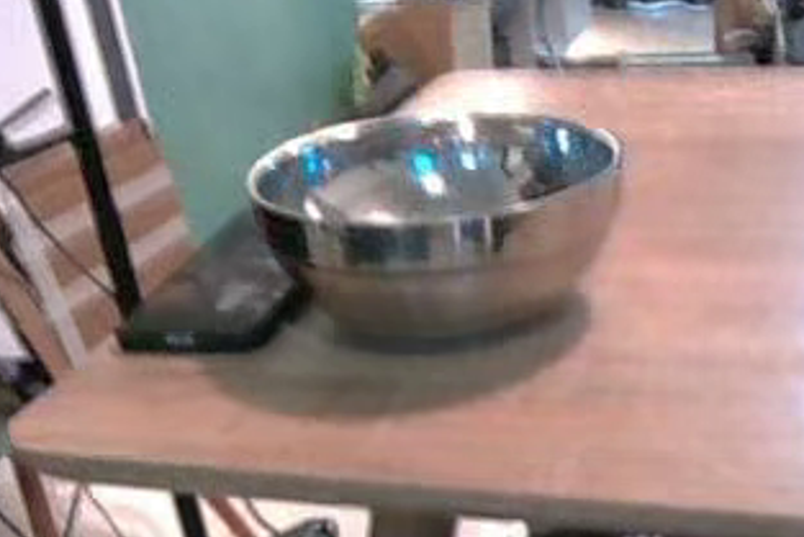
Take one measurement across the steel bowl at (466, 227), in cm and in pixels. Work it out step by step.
Actual size: about 14.5 cm
Edges: (260, 227), (607, 227)
Apparent size = 607 - 260 = 347 px
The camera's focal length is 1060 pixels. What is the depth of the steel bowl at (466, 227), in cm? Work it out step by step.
Depth = focal length * actual size / apparent size = 1060 * 14.5 / 347 = 44.3 cm
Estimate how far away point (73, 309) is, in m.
0.99
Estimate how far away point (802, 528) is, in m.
0.34
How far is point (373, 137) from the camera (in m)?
0.51
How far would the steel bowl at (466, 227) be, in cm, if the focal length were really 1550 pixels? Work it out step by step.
Depth = focal length * actual size / apparent size = 1550 * 14.5 / 347 = 64.8 cm
